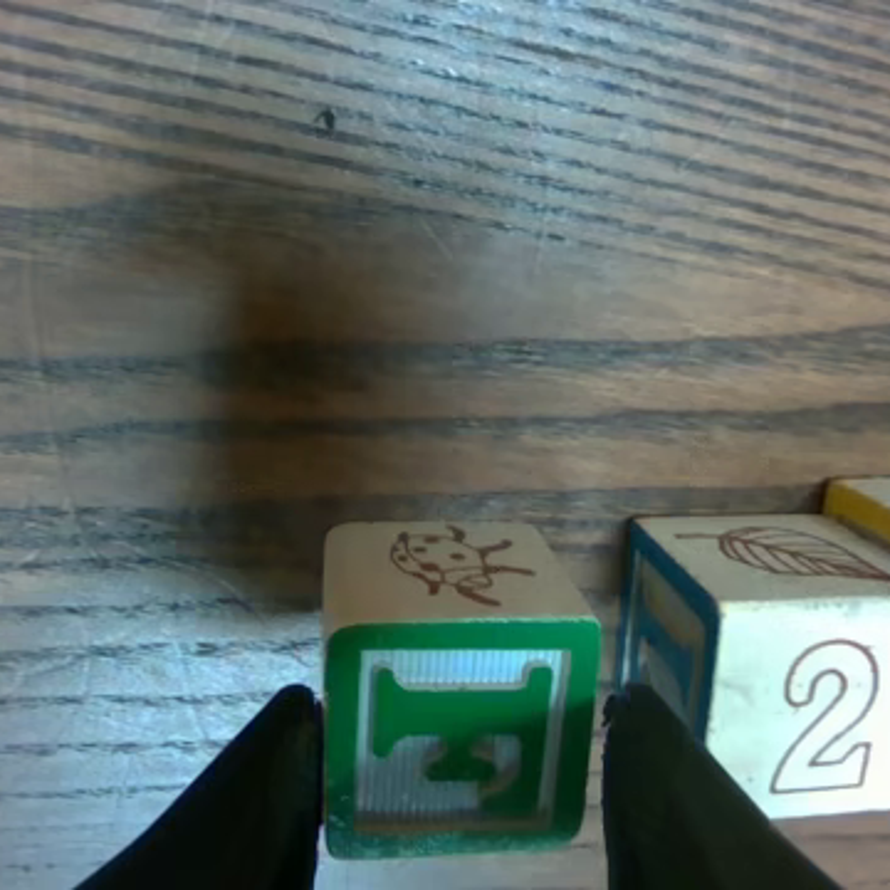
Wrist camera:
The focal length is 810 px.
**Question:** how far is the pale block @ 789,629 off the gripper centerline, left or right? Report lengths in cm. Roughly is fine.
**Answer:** 4 centimeters to the right

